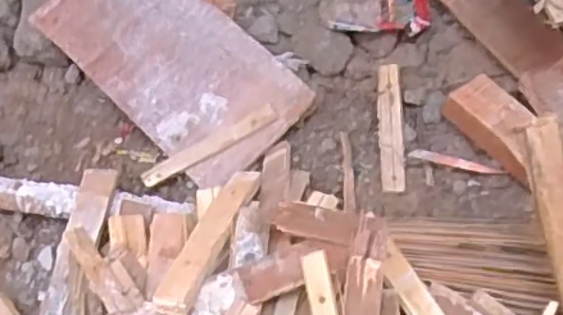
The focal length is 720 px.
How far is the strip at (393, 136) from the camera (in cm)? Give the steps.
Opposite edges: (387, 64), (393, 193)
Physical span ≈ 14.0 cm
Span in the image = sqrt((393 - 387)^2 + (193 - 64)^2) = 129 px
Distance from the camera = focal length * physical span / span in the image = 720 * 14.0 / 129 = 78.1 cm
